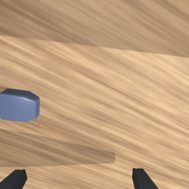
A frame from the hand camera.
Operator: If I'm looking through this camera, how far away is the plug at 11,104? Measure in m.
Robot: 0.084 m
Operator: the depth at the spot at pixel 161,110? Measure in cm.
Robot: 9.5 cm
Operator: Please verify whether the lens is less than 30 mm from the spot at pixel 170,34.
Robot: no
